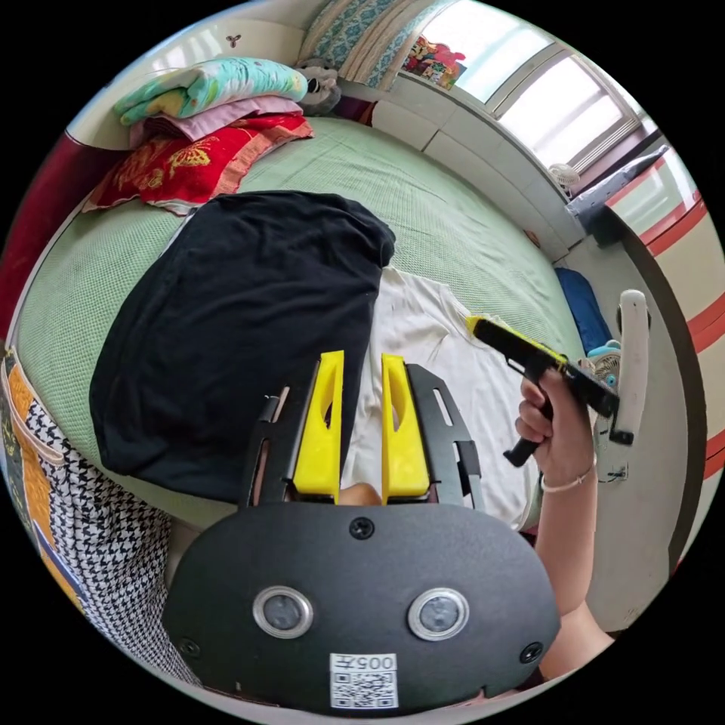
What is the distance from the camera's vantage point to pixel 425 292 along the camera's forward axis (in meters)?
0.371

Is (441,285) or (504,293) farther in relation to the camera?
(504,293)

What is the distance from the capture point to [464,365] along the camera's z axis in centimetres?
36.9

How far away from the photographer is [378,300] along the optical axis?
30.3 centimetres

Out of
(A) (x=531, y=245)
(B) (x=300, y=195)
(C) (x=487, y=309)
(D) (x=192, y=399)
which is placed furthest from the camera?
(A) (x=531, y=245)

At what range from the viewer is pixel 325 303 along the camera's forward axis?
9.35 inches

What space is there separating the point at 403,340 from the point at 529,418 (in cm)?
20.3

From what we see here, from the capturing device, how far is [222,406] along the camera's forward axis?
0.588 ft

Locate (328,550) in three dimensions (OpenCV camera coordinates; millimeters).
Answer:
(-10, 47, 41)

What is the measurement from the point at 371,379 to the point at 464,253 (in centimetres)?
47.8

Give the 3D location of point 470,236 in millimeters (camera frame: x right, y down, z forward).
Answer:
(348, -433, 582)

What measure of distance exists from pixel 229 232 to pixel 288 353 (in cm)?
17.0

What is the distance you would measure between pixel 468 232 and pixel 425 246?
1.064 feet

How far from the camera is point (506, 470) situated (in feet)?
1.121

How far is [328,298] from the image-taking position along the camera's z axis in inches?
9.47

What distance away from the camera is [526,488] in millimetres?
349

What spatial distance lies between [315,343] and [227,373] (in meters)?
0.098

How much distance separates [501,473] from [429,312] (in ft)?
1.128

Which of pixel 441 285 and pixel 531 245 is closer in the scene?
pixel 441 285

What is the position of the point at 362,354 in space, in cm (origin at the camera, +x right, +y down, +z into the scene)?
(-0.4, -1.5, 26.3)

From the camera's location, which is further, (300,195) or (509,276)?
(509,276)

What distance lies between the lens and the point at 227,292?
19.2 centimetres

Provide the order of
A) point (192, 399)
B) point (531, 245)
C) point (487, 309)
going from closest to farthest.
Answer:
point (192, 399) → point (487, 309) → point (531, 245)
